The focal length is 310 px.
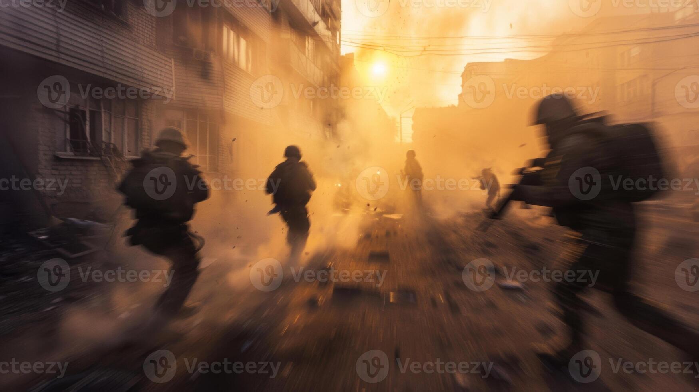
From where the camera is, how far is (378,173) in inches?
695

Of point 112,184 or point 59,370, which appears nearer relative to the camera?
point 59,370

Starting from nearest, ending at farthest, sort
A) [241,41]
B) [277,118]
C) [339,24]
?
[241,41], [277,118], [339,24]

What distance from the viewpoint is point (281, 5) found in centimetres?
1537

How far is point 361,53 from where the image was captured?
22.8 metres

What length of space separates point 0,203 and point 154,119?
457 cm

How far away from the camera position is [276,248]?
5.62 meters

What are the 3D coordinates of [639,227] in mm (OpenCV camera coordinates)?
(1970, 213, 2082)

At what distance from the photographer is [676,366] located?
2248mm

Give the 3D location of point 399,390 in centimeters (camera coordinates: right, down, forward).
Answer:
(33, 128, 202)

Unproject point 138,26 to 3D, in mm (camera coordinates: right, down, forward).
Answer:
(-6298, -5073, 9156)

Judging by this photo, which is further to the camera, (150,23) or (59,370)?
(150,23)

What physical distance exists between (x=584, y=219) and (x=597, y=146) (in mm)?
504

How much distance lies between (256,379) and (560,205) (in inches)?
96.7

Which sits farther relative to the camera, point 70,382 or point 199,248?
point 199,248

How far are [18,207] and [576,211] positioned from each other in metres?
10.1

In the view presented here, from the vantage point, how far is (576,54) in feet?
104

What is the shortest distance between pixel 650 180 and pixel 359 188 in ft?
47.4

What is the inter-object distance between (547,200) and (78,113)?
408 inches

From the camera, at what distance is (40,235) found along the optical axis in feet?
20.7

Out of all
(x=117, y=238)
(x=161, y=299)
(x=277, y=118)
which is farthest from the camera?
(x=277, y=118)

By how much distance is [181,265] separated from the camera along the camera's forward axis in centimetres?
308

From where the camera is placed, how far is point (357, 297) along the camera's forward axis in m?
3.57
